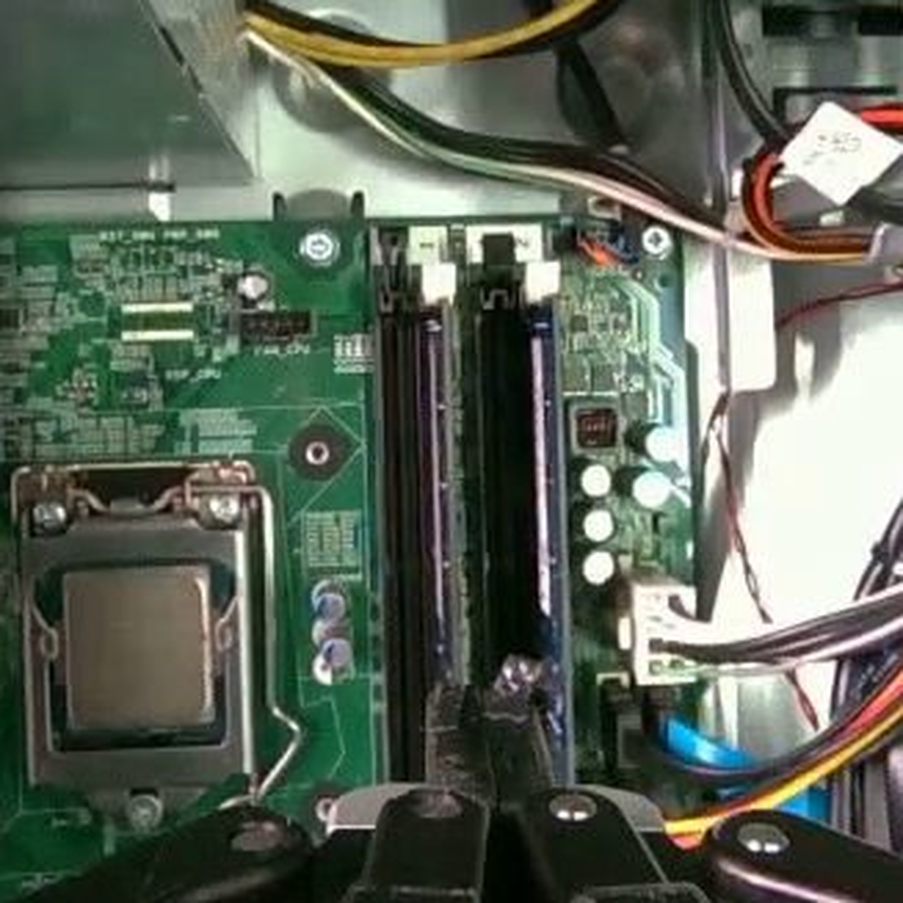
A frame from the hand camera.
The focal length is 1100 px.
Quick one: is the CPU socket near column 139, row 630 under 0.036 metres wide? no
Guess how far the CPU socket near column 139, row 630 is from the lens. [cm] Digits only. 22.4
